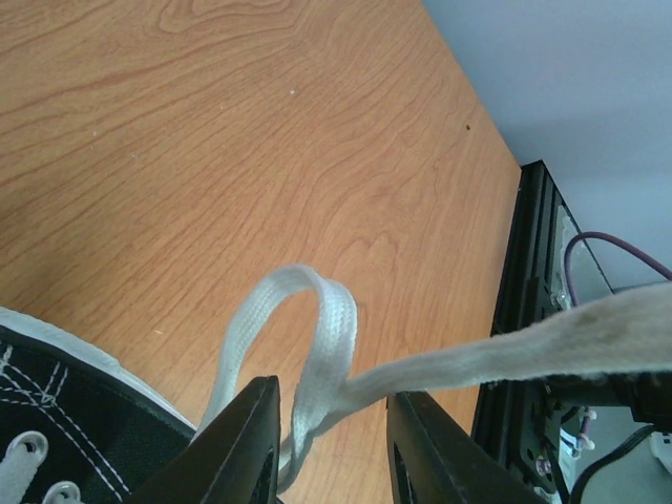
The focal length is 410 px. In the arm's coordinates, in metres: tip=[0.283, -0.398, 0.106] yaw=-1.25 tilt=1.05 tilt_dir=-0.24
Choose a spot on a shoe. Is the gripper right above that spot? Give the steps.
Shoe: at (99, 431)
Going straight down, the gripper lands at: (335, 402)
Gap right in the picture: about -0.032 m
Gap up in the picture: about -0.007 m
Picture right, in the arm's axes = (cos(yaw), sin(yaw)) = (cos(-1.25), sin(-1.25)) = (0.315, -0.949)
Picture up, in the arm's axes = (-sin(yaw), cos(yaw)) = (0.949, 0.315)
Move = gap right * picture right + gap up * picture up = -0.032 * (0.315, -0.949) + (-0.007) * (0.949, 0.315) = (-0.017, 0.028) m
Goal = tip + move = (0.283, -0.398) + (-0.017, 0.028) = (0.266, -0.370) m
Length of the move = sqrt((-0.017)^2 + 0.028^2) = 0.033 m
Lined up (within 0.02 m)? 0.033 >= 0.02, so no
